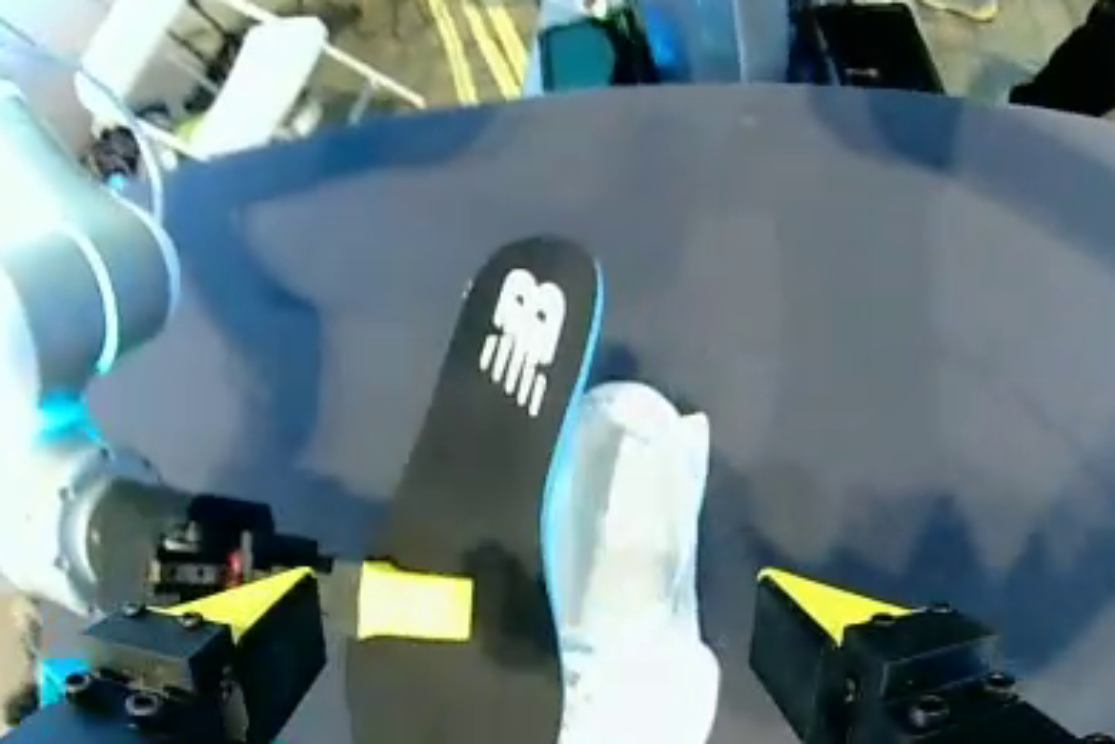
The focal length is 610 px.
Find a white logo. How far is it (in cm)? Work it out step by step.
Position in the image: (530, 310)
Opposite edges: (507, 391), (538, 281)
Apparent span = √((538 − 507)² + (391 − 281)²) = 114 px
Actual span ≈ 4.7 cm
Distance from the camera = focal length × actual span / apparent span = 610 × 4.7 / 114 = 25.1 cm
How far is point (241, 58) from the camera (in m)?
1.330
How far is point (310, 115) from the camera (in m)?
1.721
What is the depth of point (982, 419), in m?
0.342
